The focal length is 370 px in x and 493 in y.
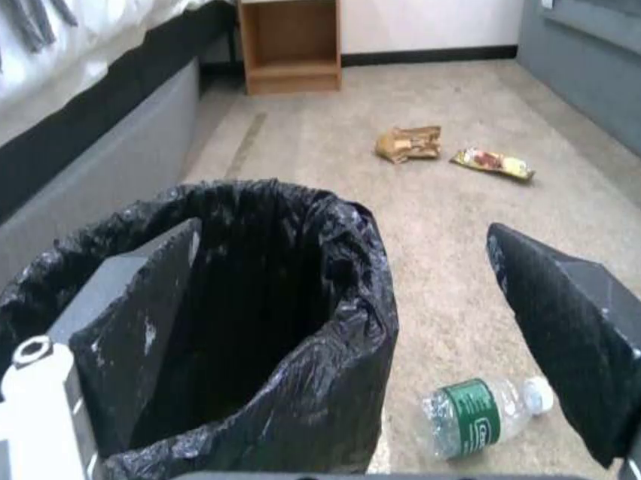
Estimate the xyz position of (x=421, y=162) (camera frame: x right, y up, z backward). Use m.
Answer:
(0.278, 0.160, -1.017)

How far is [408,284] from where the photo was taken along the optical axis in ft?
2.212

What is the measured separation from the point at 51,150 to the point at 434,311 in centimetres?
64.1

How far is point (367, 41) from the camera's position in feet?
5.687

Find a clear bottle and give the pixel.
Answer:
(473, 419)

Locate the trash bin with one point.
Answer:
(315, 260)

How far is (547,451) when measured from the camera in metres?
0.452

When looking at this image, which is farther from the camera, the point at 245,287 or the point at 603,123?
the point at 603,123

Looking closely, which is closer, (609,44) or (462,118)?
(609,44)

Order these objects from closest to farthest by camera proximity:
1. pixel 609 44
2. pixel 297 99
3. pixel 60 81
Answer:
pixel 60 81 < pixel 609 44 < pixel 297 99

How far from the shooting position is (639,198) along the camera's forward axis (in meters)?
0.836

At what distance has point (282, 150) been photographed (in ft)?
3.686

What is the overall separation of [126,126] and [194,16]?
51.8 centimetres

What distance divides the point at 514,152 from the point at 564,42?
0.476 m

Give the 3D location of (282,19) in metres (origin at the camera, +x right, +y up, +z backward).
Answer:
(-0.167, 0.730, -1.606)

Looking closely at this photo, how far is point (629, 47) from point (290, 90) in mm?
1099

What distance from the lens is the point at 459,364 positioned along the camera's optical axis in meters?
0.547

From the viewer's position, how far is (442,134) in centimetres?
115.2

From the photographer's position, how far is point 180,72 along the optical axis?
1.045m
